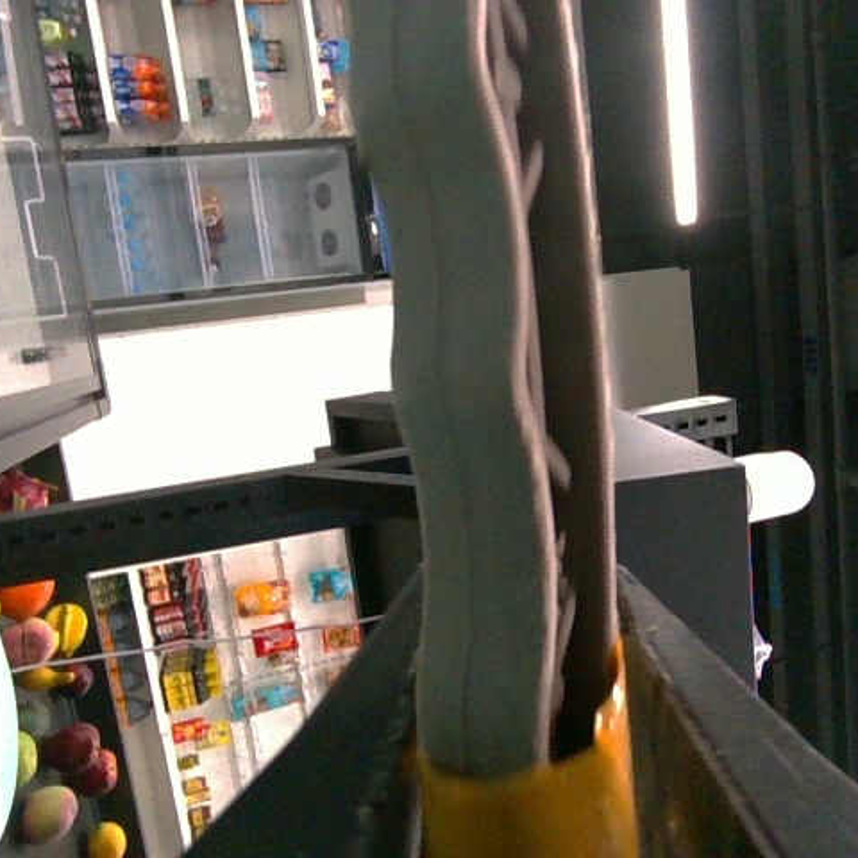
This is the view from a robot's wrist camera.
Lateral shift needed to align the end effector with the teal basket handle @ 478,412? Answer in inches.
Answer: Left: 0.3 inches.
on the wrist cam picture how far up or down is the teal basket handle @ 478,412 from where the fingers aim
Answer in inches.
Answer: Up: 1.5 inches.
